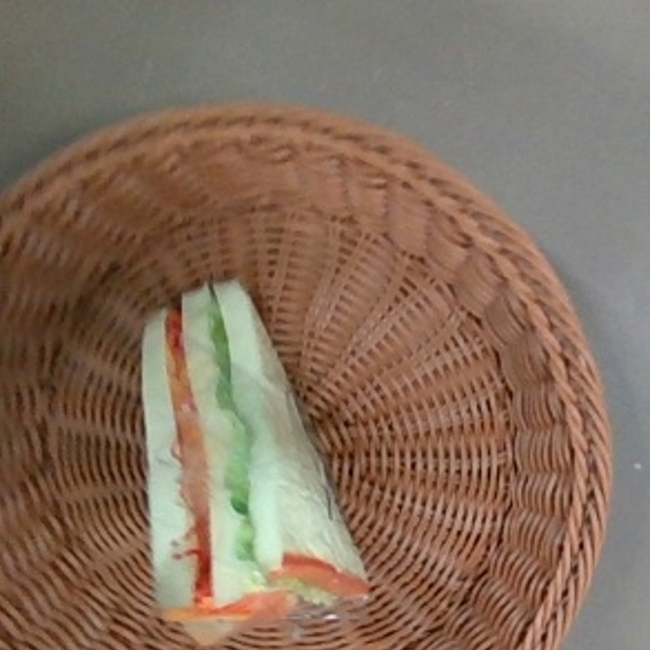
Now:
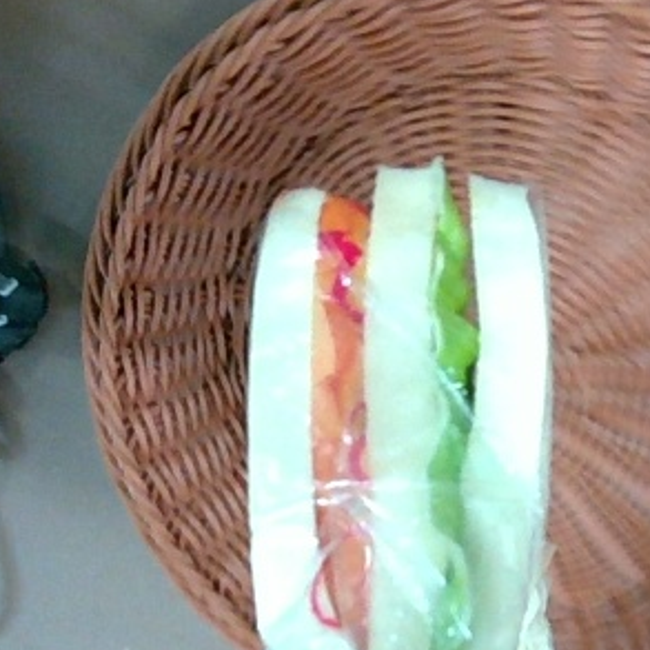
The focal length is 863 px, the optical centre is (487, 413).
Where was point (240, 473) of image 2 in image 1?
[58, 565]
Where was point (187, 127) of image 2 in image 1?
[0, 254]
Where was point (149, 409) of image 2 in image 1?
out of view
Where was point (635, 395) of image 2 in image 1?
[402, 459]
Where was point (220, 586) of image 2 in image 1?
out of view
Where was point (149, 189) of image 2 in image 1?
out of view
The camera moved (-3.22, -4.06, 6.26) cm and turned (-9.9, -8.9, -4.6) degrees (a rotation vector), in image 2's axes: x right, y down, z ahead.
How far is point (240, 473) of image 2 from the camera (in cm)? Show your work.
Match in image 1: (58, 565)
Lens distortion: small
Corrected for the turn = (58, 565) rotated by (9.9, 8.9, 4.6) degrees = (214, 383)
Parallax in y = 383 - 473 = -90 px
Pixels from centre = 383 - 413 = -30 px
Depth = (focal length * move down - pixels from centre * move ahead) / parallax = (863 * (-4.06) - (-30) * 6.26) / (-90) = (-3503.78 - (-187.8)) / (-90) = -3315.98 / (-90) = 36.8 cm
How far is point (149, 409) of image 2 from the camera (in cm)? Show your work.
Match in image 1: out of view, so can't triangulate
Depth ≈ 33.5 cm
